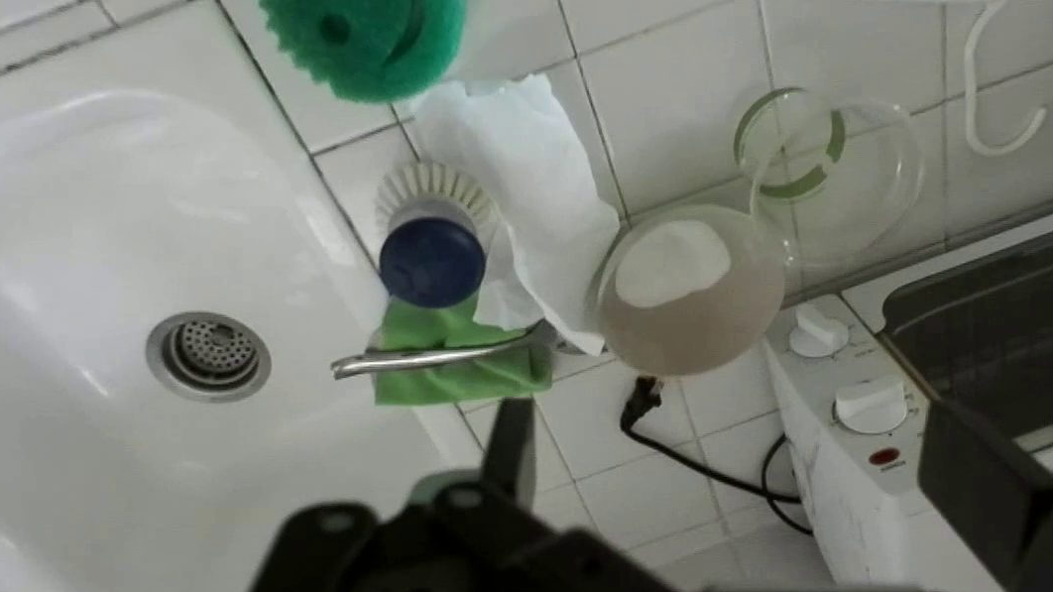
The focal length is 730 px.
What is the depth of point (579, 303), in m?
0.46
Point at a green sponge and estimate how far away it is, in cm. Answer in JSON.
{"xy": [369, 35], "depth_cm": 37.1}
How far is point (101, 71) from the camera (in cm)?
39.6
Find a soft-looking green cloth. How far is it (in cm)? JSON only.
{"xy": [515, 372], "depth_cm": 51.9}
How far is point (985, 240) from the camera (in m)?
0.52
